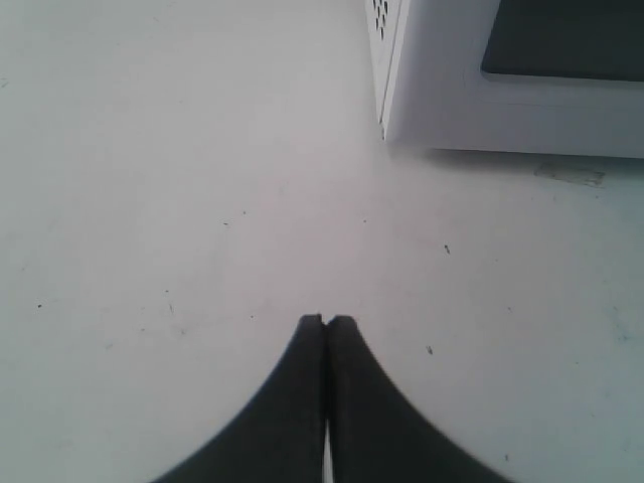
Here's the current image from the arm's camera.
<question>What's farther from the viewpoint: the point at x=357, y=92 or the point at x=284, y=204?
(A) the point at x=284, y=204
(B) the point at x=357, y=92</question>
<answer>(B) the point at x=357, y=92</answer>
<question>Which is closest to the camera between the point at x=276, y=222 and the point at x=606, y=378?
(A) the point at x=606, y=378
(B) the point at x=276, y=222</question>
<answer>(A) the point at x=606, y=378</answer>
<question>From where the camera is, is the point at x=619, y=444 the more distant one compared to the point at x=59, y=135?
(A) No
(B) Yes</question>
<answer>(A) No</answer>
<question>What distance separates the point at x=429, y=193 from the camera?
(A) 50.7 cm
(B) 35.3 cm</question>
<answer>(B) 35.3 cm</answer>
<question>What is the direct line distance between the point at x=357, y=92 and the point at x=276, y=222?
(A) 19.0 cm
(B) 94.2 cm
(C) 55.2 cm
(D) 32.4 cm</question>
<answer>(A) 19.0 cm</answer>
